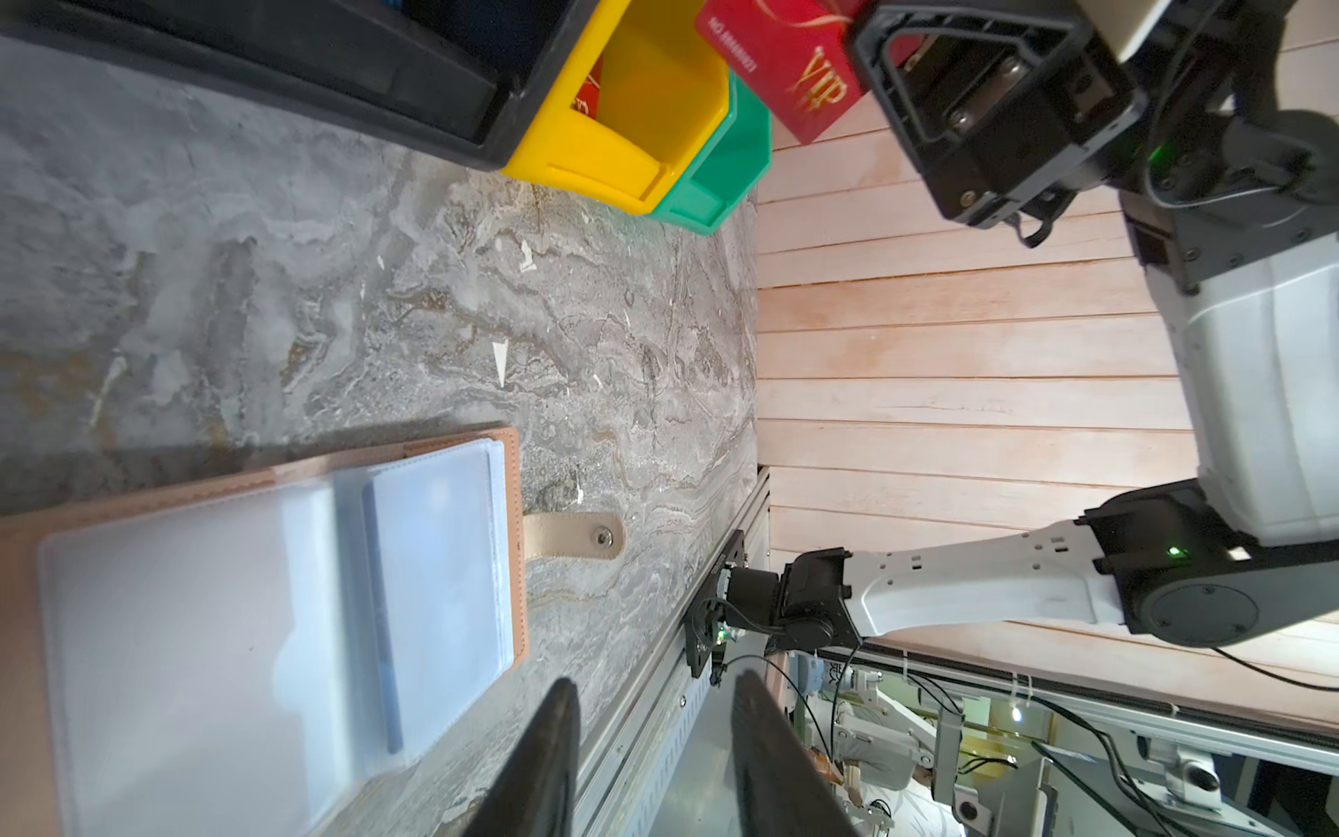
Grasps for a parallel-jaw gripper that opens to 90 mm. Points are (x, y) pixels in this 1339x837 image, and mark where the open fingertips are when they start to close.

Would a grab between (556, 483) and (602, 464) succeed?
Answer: No

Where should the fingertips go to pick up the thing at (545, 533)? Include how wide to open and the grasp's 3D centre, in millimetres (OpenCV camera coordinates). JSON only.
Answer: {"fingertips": [[559, 493], [578, 562]], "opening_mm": 40, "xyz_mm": [-43, 46, 236]}

